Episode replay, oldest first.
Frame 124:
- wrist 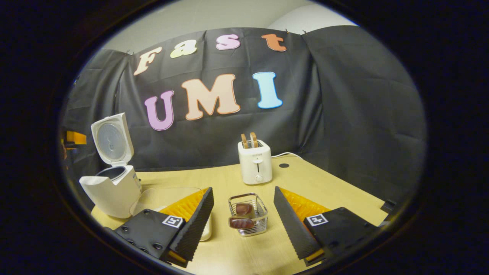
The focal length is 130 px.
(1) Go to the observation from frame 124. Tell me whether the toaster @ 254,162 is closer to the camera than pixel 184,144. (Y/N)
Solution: Y
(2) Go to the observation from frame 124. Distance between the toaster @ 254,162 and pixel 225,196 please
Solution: 18.7 cm
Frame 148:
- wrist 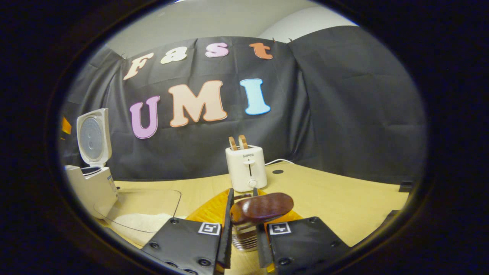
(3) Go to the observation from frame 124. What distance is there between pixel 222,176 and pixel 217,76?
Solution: 72.3 cm
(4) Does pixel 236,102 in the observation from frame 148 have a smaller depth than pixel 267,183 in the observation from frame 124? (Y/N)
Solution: N
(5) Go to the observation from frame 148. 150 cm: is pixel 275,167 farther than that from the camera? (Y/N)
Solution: N
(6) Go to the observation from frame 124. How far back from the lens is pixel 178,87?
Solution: 68.4 cm
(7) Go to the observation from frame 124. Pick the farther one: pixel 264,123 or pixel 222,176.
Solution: pixel 264,123
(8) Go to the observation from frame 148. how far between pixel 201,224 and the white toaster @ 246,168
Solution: 31.6 cm
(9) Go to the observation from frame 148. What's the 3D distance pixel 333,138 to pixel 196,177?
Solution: 97.7 cm
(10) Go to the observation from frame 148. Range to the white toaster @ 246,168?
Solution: 37.7 cm
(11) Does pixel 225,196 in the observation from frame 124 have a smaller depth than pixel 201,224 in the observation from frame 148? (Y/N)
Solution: N
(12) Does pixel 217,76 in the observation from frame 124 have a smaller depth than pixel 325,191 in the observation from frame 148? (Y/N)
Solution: N
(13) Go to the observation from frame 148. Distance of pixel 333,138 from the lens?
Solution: 71.7 cm
